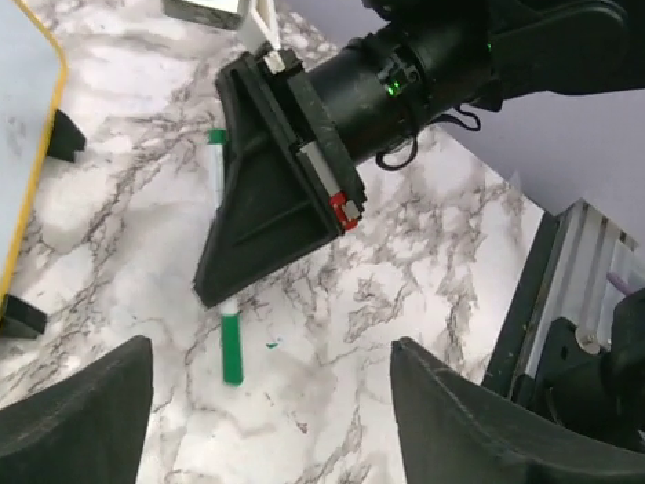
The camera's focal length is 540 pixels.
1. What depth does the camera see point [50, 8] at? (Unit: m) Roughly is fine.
0.47 m
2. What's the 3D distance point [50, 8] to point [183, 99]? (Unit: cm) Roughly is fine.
14 cm
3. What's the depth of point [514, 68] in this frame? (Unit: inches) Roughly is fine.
11 in
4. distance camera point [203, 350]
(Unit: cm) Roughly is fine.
35 cm
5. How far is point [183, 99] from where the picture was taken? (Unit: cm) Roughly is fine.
48 cm
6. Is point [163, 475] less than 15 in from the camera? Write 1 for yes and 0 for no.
1
